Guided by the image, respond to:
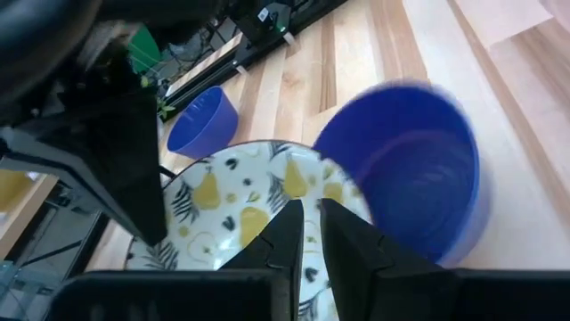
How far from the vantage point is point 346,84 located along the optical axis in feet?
1.086

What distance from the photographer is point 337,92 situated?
33.3 cm

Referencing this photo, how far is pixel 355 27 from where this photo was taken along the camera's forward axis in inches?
15.37

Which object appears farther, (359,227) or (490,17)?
(490,17)

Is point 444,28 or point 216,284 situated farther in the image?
point 444,28

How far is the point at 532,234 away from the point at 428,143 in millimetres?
82

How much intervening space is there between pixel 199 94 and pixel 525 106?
1.859 feet

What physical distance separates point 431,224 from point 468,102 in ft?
0.341

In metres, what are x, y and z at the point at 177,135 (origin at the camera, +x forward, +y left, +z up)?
(0.465, 0.176, 0.044)

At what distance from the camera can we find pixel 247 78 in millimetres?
527

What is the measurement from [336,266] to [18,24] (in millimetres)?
115

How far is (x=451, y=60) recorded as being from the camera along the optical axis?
10.04 inches

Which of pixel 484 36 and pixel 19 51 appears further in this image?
pixel 484 36

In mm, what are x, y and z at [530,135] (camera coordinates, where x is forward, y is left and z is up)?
(182, -155, 18)

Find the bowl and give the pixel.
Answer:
(241,205)

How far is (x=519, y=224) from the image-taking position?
16.0 centimetres

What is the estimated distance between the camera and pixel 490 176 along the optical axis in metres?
0.183

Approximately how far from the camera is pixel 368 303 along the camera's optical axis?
62mm
